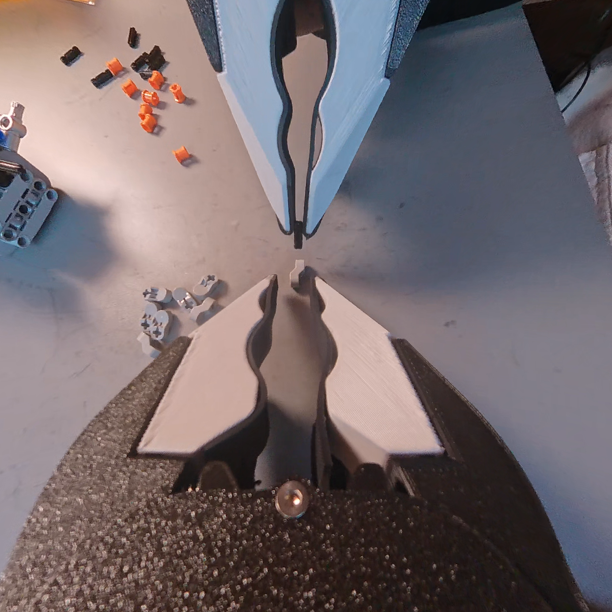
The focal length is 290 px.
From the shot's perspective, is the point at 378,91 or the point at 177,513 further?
the point at 378,91

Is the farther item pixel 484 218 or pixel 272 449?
pixel 484 218

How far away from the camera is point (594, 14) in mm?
320

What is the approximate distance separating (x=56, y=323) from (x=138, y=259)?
0.056m

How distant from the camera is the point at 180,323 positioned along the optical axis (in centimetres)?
15.8

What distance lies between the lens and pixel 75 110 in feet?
0.665

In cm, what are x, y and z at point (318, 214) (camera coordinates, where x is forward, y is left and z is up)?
(13.5, -0.6, 4.2)

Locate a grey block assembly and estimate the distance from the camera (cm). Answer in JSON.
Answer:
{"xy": [3, 196], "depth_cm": 15.2}

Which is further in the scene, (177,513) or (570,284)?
(570,284)

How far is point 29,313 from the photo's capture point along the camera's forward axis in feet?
0.532

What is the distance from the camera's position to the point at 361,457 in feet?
0.219

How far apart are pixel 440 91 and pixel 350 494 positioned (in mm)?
236

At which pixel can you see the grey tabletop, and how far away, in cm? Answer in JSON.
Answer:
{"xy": [459, 265], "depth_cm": 16.2}

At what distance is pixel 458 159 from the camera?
0.592 ft

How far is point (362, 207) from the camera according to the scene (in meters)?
0.174

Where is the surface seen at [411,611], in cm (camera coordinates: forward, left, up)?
(4.0, -1.4, -4.2)

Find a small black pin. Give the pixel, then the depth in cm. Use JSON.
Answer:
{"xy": [298, 234], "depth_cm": 14.5}

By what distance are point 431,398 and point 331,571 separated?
0.153 feet

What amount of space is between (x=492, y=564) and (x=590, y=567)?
135 millimetres

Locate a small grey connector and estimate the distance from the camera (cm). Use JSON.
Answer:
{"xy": [298, 274], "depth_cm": 15.7}

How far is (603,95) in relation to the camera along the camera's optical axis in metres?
0.221
